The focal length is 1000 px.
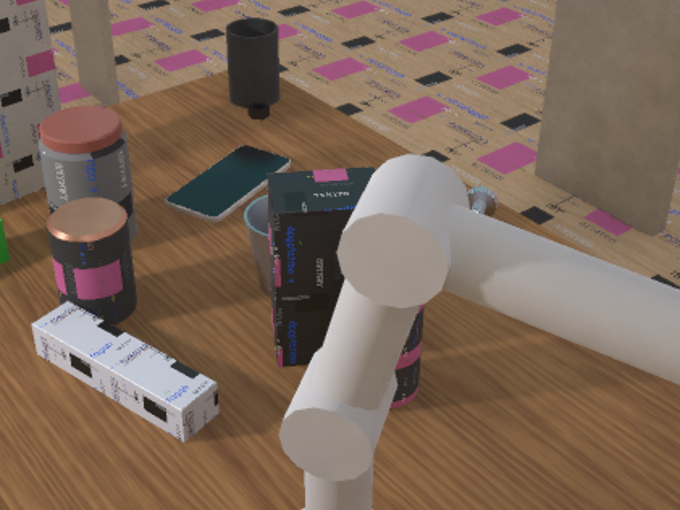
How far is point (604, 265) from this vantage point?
1.764 ft

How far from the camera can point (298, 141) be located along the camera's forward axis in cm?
129.0

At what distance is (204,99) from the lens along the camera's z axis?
1388mm

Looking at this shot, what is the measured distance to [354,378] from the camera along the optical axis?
1.998 feet

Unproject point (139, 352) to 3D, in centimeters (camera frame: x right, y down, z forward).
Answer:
(-17.7, 8.6, 89.1)

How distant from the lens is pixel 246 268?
1059 mm

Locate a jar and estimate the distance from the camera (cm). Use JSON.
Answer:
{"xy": [86, 158], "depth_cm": 100.1}

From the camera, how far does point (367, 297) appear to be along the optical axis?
0.559 metres

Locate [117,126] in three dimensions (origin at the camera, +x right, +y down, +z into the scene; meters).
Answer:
(-0.228, -0.131, 1.019)

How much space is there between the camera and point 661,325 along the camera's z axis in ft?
1.706

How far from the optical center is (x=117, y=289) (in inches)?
37.59

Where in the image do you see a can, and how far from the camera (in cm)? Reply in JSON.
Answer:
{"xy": [94, 257], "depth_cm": 92.2}
